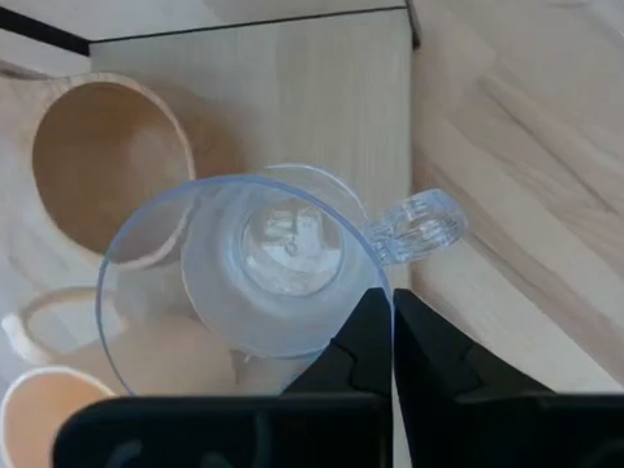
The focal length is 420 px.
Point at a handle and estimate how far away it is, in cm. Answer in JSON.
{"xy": [420, 225], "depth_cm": 13.9}
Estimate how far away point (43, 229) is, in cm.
34.5
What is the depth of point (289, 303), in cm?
16.6
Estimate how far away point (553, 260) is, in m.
0.254
